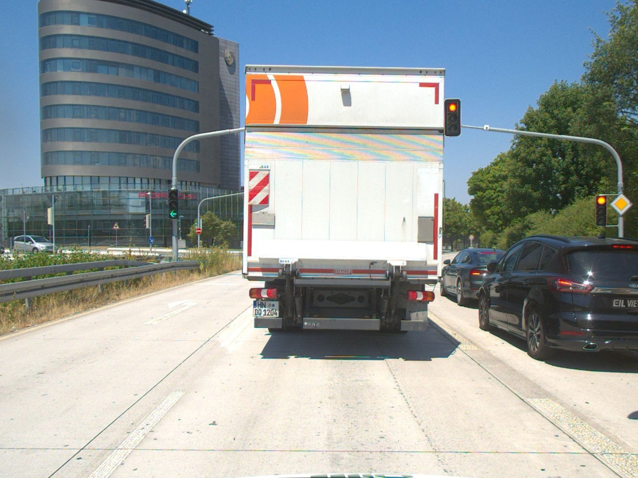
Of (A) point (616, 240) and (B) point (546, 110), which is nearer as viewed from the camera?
(A) point (616, 240)

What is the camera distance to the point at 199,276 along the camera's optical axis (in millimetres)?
25001

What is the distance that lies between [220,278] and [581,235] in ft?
58.6

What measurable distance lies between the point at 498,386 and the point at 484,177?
6736cm

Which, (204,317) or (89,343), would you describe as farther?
(204,317)

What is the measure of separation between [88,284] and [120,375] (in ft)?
27.3

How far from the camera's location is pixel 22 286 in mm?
11901

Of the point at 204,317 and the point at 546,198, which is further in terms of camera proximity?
the point at 546,198

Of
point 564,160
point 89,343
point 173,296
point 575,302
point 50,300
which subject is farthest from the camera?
point 564,160

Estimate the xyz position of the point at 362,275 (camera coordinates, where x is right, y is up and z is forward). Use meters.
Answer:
(0.56, -0.45, 8.25)

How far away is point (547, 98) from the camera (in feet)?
163

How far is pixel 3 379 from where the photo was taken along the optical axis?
702 cm

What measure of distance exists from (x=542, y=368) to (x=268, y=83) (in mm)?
4826

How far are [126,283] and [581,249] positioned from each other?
1380 cm

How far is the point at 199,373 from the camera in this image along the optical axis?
745 centimetres

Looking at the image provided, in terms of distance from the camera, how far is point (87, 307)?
14139 millimetres

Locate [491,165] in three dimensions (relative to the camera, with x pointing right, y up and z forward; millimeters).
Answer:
(20041, 8104, 74648)

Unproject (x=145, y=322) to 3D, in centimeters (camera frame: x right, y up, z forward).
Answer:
(-322, -147, 1199)

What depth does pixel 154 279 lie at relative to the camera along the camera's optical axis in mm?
20784

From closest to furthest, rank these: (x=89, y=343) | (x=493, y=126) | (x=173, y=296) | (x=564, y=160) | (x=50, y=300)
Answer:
(x=89, y=343), (x=50, y=300), (x=173, y=296), (x=493, y=126), (x=564, y=160)

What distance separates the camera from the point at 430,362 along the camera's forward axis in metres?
8.25

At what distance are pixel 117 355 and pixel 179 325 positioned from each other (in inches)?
119

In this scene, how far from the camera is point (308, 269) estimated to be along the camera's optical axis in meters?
8.01
